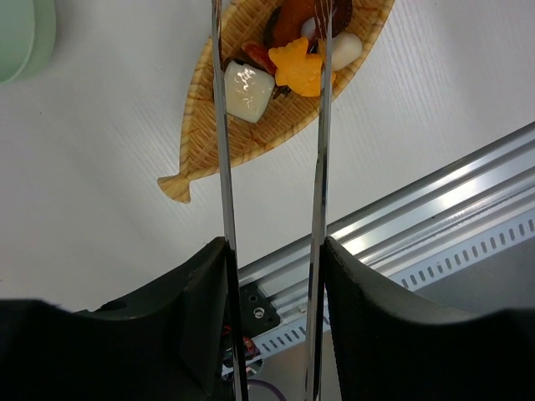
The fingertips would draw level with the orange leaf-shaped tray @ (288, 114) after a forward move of 15.9 centimeters.
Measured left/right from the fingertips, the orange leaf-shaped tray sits 1.2 centimeters to the right.
